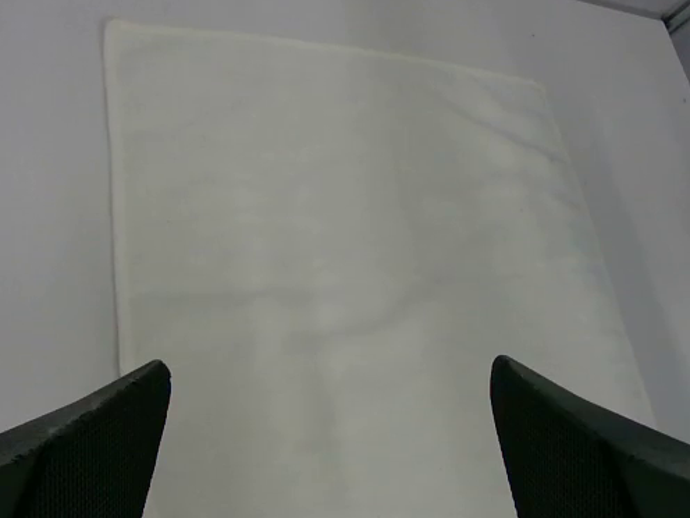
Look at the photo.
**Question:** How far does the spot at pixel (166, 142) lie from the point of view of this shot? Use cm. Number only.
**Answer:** 42.7

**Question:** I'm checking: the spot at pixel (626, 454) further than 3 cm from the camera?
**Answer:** yes

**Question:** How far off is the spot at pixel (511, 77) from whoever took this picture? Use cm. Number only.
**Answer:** 63.2

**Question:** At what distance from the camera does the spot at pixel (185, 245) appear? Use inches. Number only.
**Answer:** 15.9

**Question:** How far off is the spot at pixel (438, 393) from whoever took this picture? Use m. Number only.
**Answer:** 0.450

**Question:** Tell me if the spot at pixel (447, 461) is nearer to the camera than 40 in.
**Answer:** yes

